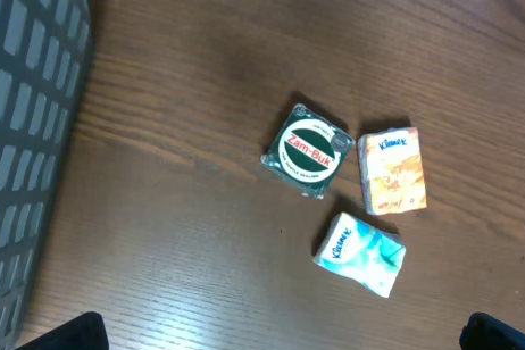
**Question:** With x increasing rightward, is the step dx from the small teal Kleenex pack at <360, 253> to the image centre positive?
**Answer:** No

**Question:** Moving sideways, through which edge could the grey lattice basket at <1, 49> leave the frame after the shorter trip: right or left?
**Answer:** Left

